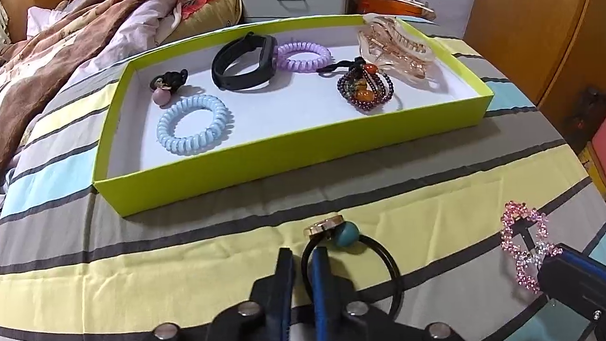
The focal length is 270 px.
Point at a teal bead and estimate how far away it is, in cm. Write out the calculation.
Pixel: (345, 236)
Edge pixels: (333, 242), (357, 227)
Span in pixels = √((357 - 333)² + (242 - 227)²) = 28 px
True span ≈ 1.3 cm
Distance = focal length × true span / span in pixels = 270 × 1.3 / 28 = 12.5 cm
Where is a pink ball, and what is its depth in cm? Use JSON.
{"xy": [160, 95], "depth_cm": 18.5}
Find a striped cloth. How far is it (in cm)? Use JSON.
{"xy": [80, 281], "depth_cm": 11.3}
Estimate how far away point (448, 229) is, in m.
0.14
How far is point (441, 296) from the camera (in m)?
0.12
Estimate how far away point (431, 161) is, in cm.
16.4
